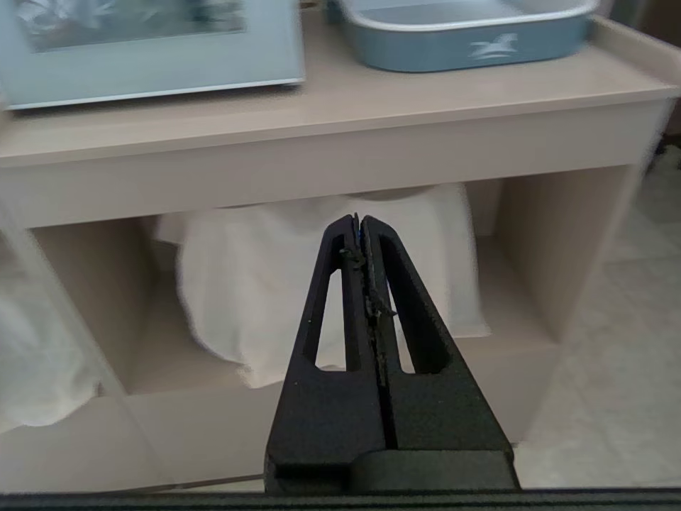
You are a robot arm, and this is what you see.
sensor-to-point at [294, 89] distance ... 608mm
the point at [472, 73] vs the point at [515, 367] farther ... The point at [515, 367]
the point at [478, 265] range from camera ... 1040mm
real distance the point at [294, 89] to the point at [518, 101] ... 280mm
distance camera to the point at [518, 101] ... 549mm
